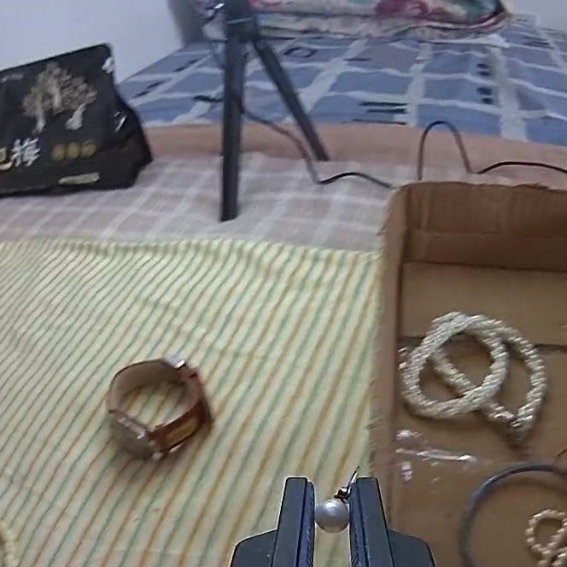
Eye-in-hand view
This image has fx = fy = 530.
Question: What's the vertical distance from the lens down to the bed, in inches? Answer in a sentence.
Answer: It's 8.7 inches up.

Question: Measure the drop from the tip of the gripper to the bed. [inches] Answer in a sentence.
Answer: I'd estimate 4.1 inches.

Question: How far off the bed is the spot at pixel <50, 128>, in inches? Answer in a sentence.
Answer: It's 2.7 inches up.

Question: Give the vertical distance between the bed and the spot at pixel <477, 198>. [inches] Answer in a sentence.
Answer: It's 2.1 inches up.

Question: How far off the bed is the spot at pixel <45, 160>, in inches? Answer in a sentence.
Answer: Its height is 1.5 inches.

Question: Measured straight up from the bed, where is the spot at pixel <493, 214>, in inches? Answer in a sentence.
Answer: It's 1.7 inches up.

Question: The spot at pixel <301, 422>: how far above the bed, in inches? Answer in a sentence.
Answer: It's 0.0 inches up.

